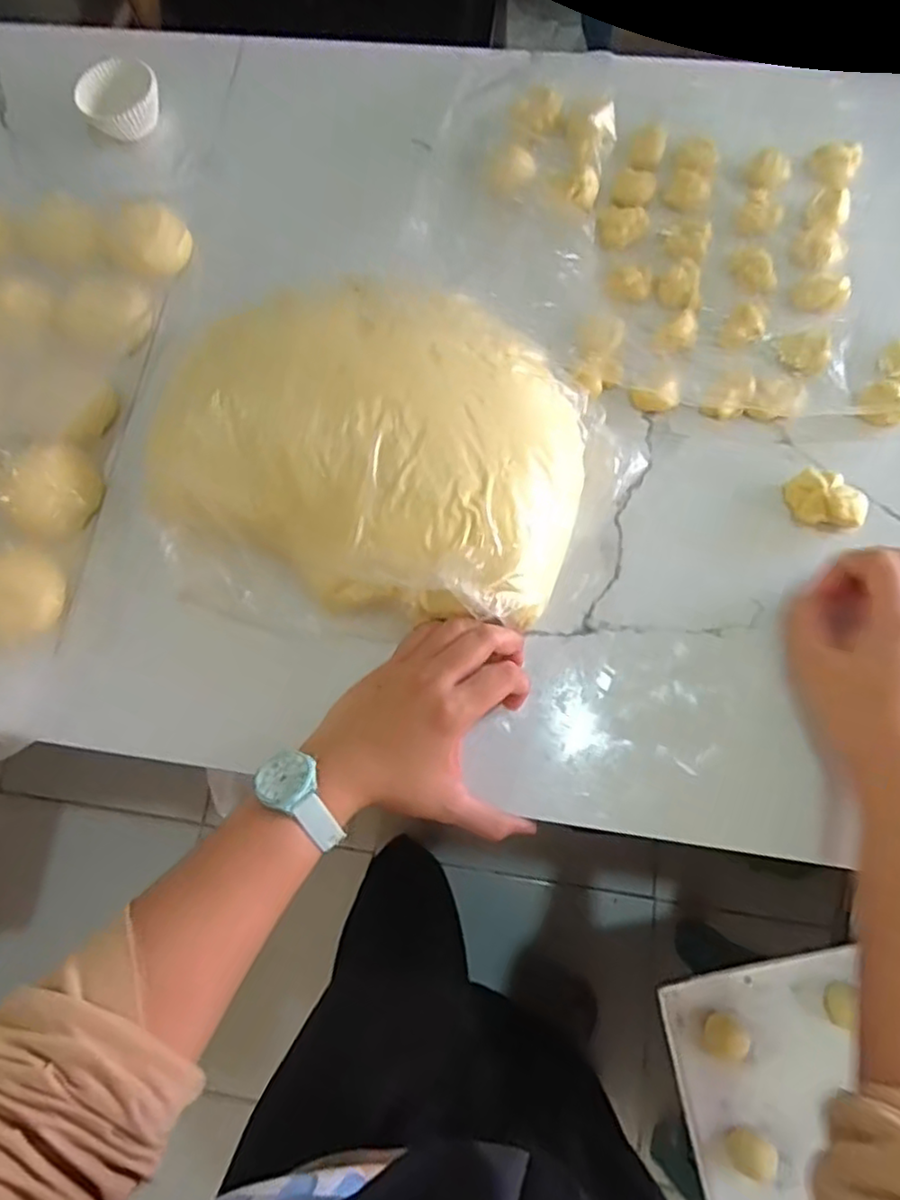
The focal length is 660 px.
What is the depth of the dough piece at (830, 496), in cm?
41.6
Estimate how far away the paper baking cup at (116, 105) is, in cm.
54.0
